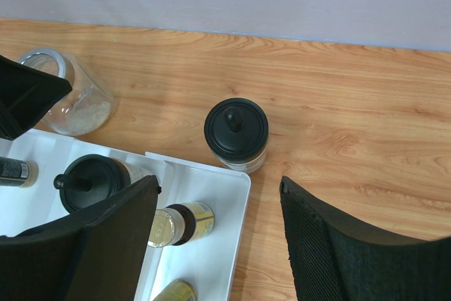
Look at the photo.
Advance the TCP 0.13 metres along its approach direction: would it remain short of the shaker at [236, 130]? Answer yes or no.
no
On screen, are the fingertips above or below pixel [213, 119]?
below
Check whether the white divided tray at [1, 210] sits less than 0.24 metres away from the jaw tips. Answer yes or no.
no
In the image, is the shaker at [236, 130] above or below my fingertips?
above
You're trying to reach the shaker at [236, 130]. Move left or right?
right
